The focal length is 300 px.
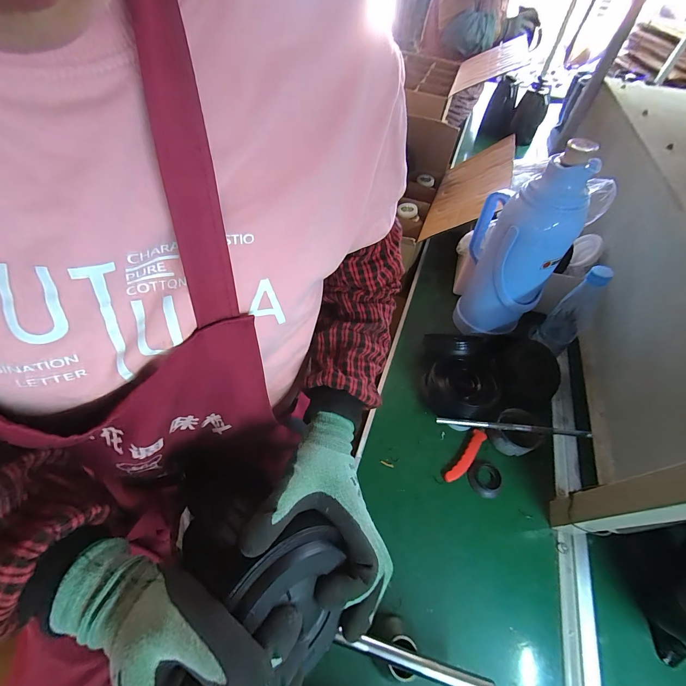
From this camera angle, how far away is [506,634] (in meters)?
0.413

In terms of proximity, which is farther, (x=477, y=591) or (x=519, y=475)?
(x=519, y=475)

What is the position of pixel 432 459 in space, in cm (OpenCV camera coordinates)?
(16.0, 20.7, 54.3)

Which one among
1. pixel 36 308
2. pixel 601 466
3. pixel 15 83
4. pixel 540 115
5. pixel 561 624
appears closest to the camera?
pixel 15 83

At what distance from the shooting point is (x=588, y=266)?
63.2cm

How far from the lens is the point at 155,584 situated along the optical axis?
0.207m

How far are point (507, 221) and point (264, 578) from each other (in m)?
0.594

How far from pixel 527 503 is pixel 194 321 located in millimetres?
573

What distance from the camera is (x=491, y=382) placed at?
0.584 meters

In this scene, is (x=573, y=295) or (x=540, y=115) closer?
(x=573, y=295)

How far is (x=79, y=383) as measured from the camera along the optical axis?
18.1cm

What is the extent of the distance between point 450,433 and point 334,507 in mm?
378

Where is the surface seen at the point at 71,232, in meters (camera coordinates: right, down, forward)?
(-0.126, -0.051, 0.141)

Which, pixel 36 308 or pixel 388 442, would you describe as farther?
pixel 388 442

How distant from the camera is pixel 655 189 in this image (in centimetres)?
57.5

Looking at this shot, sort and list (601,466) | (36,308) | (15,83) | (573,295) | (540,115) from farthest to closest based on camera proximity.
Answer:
(540,115) → (573,295) → (601,466) → (36,308) → (15,83)

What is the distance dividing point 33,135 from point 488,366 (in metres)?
0.652

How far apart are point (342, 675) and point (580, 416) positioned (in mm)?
555

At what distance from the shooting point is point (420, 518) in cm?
48.8

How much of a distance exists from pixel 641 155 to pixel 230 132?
3.087 ft

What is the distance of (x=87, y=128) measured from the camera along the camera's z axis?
13.0cm

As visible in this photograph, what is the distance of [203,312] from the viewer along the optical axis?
0.191 meters

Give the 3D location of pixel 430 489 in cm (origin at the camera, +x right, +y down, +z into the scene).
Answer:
(14.8, 24.8, 51.5)
